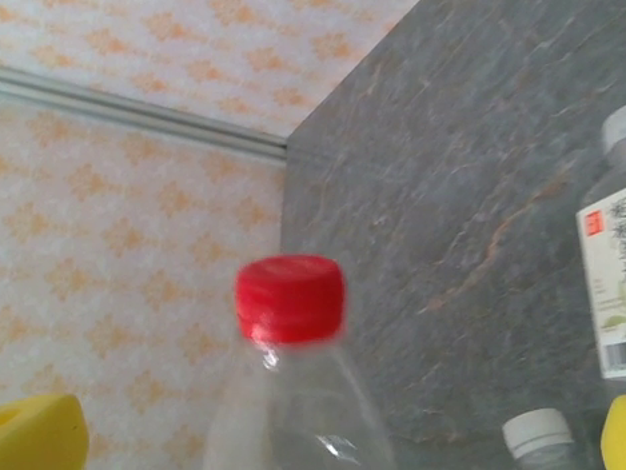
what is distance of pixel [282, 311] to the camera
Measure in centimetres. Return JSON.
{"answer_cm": 14.2}
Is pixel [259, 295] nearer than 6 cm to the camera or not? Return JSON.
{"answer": false}
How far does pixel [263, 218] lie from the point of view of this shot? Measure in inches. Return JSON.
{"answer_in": 34.3}
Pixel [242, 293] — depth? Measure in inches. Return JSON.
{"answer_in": 5.8}
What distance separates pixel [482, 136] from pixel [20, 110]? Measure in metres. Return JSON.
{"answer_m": 0.658}
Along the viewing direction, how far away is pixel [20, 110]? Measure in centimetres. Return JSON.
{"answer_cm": 75.2}
